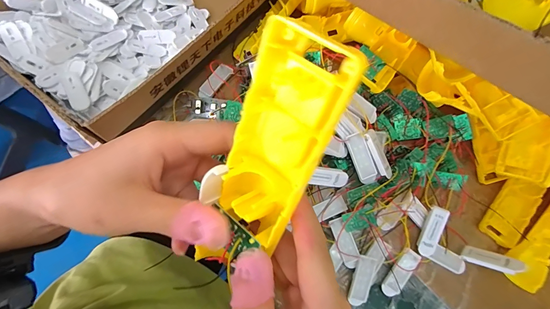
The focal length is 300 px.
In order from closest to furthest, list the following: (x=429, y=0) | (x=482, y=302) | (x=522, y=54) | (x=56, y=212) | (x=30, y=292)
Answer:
1. (x=56, y=212)
2. (x=30, y=292)
3. (x=522, y=54)
4. (x=429, y=0)
5. (x=482, y=302)

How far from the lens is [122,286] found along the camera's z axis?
426 millimetres

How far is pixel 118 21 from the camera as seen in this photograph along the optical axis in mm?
410

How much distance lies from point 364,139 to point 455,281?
0.203m

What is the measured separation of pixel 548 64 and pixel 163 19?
1.411 ft

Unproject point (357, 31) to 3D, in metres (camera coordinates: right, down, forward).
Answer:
(0.106, -0.158, 0.391)

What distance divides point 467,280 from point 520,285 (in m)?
0.057

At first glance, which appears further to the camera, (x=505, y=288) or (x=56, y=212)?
(x=505, y=288)

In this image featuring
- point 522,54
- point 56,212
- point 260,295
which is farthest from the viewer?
point 522,54

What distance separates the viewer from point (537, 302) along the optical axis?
1.147ft

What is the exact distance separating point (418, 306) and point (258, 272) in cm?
29.2

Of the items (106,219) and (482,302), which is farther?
(482,302)

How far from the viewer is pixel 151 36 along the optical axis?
40.7 centimetres

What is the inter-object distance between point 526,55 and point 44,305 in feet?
1.979

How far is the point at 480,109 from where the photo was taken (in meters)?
0.315

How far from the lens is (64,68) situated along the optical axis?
1.192 feet

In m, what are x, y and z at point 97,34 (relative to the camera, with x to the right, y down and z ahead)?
(-0.231, -0.156, 0.394)

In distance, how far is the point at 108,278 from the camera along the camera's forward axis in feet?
1.452

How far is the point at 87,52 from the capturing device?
1.250ft

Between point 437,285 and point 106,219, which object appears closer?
point 106,219

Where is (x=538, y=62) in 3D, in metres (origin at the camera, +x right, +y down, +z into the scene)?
(0.187, -0.066, 0.216)

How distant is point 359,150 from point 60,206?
0.270 m

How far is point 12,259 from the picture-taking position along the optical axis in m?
0.210
